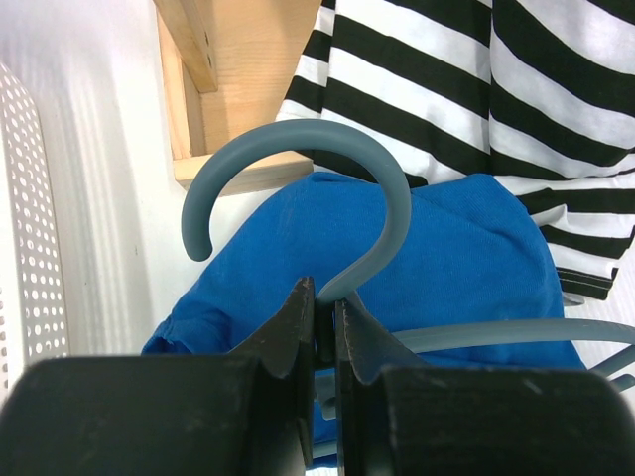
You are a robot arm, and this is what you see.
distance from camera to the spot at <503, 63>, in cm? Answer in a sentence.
The spot at <503, 63> appears at a camera distance of 22.0 cm.
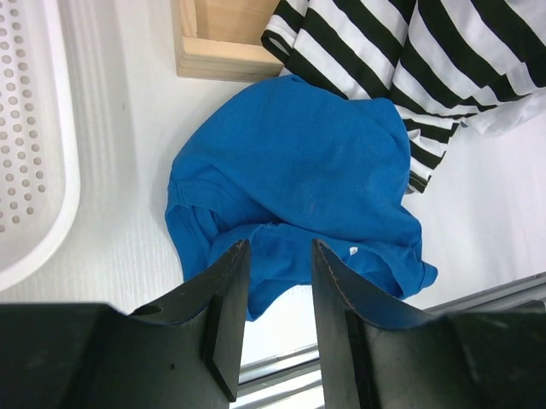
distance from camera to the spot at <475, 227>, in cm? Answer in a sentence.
The spot at <475, 227> appears at a camera distance of 49.9 cm.
